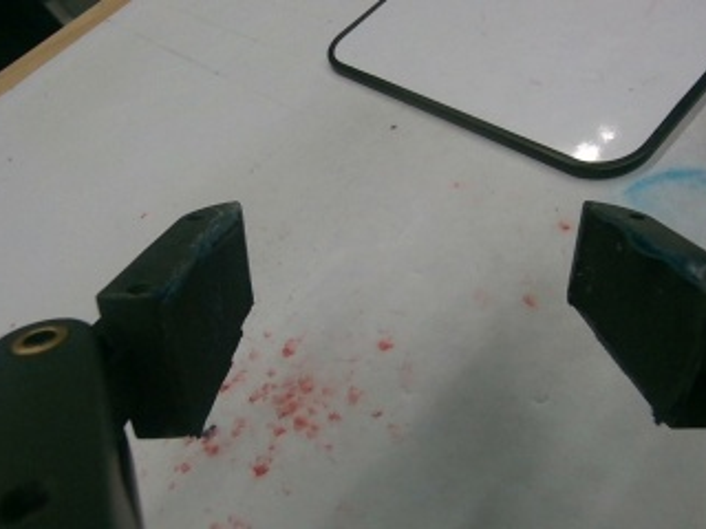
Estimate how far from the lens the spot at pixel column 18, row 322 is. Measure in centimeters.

Roughly 20.5 cm from the viewpoint.

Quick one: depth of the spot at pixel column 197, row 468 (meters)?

Close to 0.146 m.

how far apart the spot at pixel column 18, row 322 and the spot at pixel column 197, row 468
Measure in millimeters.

Roughly 115 mm in a straight line.

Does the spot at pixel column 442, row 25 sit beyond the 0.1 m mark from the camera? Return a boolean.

true

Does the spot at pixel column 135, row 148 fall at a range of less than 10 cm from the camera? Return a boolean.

false

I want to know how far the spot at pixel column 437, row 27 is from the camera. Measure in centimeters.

21.9 cm, roughly.

